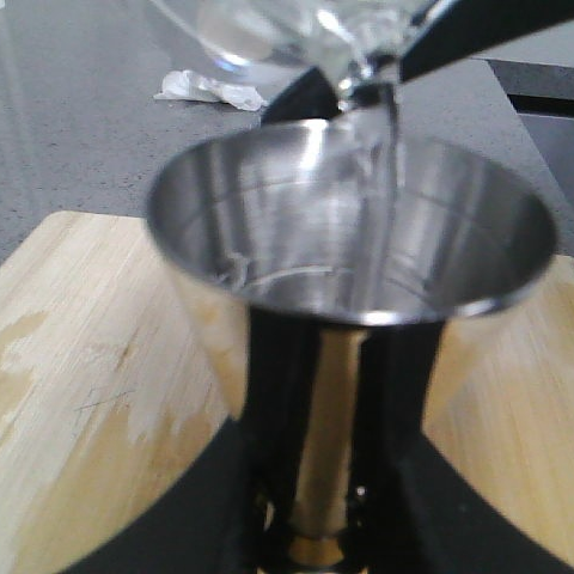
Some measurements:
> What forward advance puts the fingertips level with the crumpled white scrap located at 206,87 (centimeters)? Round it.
Roughly 42 centimeters ahead of the tips.
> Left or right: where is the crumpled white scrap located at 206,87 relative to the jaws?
Left!
